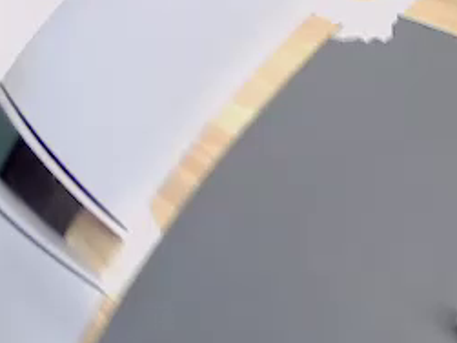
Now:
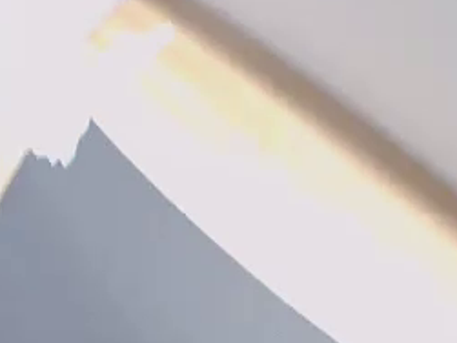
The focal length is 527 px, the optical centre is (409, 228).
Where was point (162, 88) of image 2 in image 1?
out of view
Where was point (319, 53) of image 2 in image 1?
out of view
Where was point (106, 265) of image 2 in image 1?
out of view
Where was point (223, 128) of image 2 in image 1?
out of view
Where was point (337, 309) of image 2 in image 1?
out of view
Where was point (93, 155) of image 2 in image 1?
[414, 37]
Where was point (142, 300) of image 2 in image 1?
out of view
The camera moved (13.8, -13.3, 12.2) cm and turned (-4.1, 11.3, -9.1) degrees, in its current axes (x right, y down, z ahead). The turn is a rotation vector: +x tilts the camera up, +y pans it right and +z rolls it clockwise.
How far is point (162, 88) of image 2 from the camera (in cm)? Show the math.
In image 1: out of view, so can't triangulate
Estimated depth ~ 25.4 cm
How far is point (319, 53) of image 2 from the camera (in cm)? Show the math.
In image 1: out of view, so can't triangulate
Estimated depth ~ 24.3 cm
